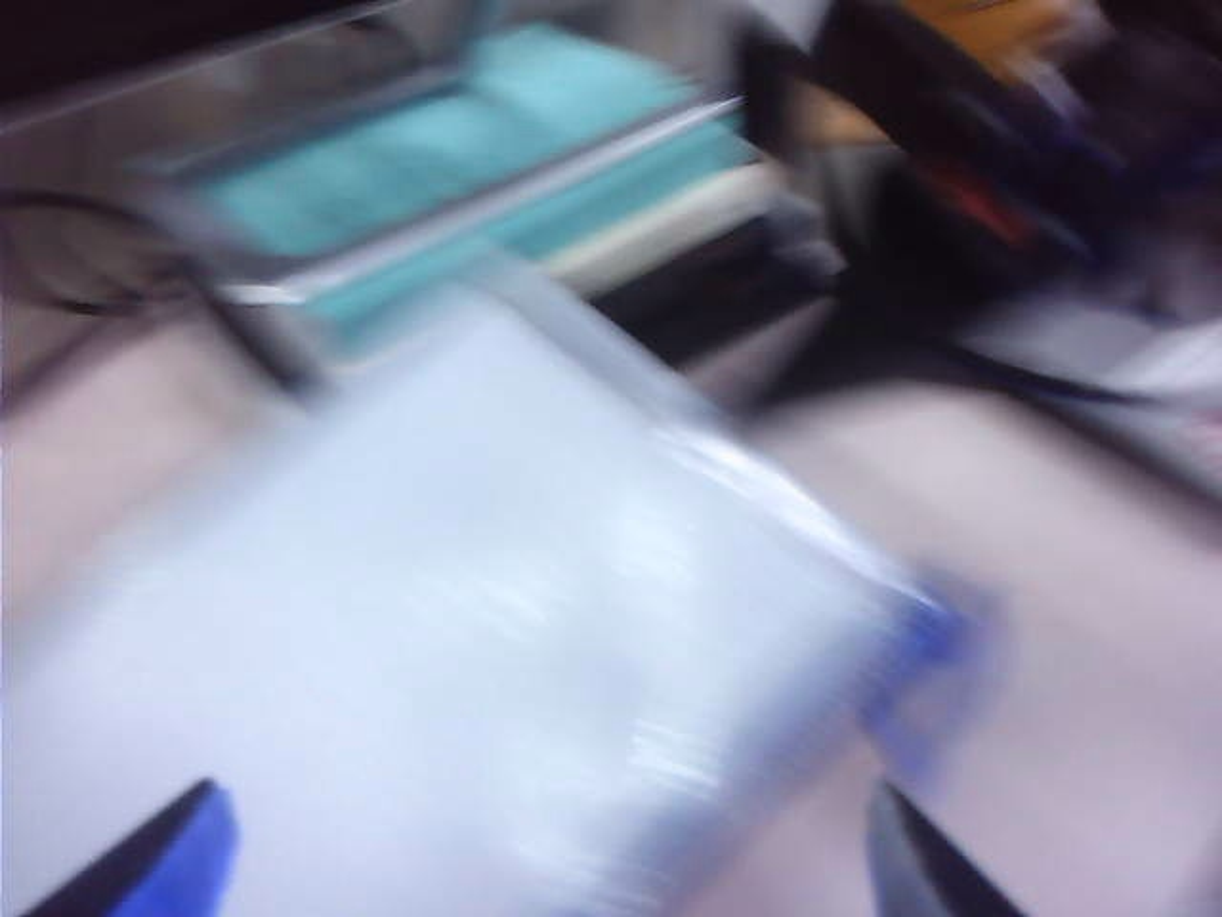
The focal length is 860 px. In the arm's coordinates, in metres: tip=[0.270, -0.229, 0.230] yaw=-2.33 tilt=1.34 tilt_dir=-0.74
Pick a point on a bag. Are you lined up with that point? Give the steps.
Bag: at (478, 633)
Where the gripper would land if lowered straight down: below the picture
Gap right in the picture ≈ -0.064 m
Gap up in the picture ≈ 0.168 m
Picture right, in the arm's axes = (cos(yaw), sin(yaw)) = (cos(-2.33), sin(-2.33)) = (-0.688, -0.725)
Picture up, in the arm's axes = (-sin(yaw), cos(yaw)) = (0.725, -0.688)
Move = gap right · picture right + gap up · picture up = -0.064 · (-0.688, -0.725) + 0.168 · (0.725, -0.688) = (0.166, -0.069) m
Target = tip + move = (0.270, -0.229) + (0.166, -0.069) = (0.436, -0.298) m
Length of the move = √(0.166² + (-0.069)²) = 0.180 m
Lined up (within 0.02 m)? 0.180 ≥ 0.02, so no
